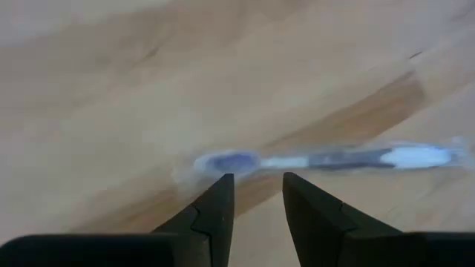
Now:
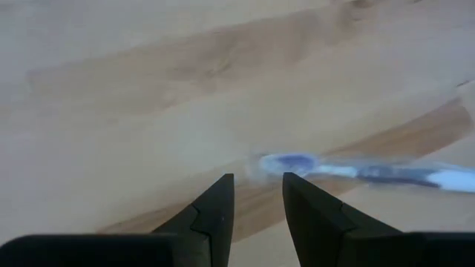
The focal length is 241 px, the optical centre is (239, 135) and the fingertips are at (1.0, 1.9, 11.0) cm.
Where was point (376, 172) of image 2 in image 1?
[327, 159]
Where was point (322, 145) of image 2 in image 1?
[262, 137]
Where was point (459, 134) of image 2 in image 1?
[412, 109]
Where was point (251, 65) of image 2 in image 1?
[182, 50]
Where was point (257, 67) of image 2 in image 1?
[188, 52]
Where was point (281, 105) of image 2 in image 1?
[216, 96]
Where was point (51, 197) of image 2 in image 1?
out of view
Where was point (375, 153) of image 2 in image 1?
[325, 139]
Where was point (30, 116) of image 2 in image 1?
out of view
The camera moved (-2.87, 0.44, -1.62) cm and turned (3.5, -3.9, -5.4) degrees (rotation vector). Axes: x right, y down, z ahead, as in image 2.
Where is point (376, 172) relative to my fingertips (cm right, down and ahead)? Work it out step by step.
In image 1: (327, 159)
Lens distortion: small
Corrected for the turn = (327, 159) rotated by (-3.5, 3.9, 5.4) degrees = (344, 184)
Disparity in x = 344 − 376 = -32 px
Pixels from centre = 344 − 239 = 105 px
Depth = (focal length × move right − pixels from centre × move ahead) ÷ disparity = (241 × (-2.87) − 105 × (-1.62)) ÷ (-32) = (-691.67 − (-170.1)) ÷ (-32) = -521.57 ÷ (-32) = 16.3 cm
Right of the camera = (x − centre x) × depth ÷ focal length = (376 − 239) × 16.3 ÷ 241 = 9.3 cm
Down from the camera = (y − centre y) × depth ÷ focal length = (172 − 135) × 16.3 ÷ 241 = 2.5 cm
From the fingertips = (right, down, depth) − fingertips = (9.3, 2.5, 16.3) − (1.0, 1.9, 11.0) = (8.3, 0.6, 5.3) cm
Would the fingertips close on that exact spot? no
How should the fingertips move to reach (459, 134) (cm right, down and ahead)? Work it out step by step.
In image 1: (412, 109)
Lens distortion: small
Corrected for the turn = (412, 109) rotated by (-3.5, 3.9, 5.4) degrees = (439, 141)
Disparity in x = 439 − 459 = -20 px
Pixels from centre = 439 − 239 = 200 px
Depth = (focal length × move right − pixels from centre × move ahead) ÷ disparity = (241 × (-2.87) − 200 × (-1.62)) ÷ (-20) = (-691.67 − (-324)) ÷ (-20) = -367.67 ÷ (-20) = 18.4 cm
Right of the camera ≈ 17.0 cm
Down from the camera ≈ -0.1 cm
From the fingertips = (right, down, depth) − fingertips = (17.0, -0.1, 18.4) − (1.0, 1.9, 11.0) = (16.0, -2.0, 7.4) cm
Would the fingertips close on that exact spot? no
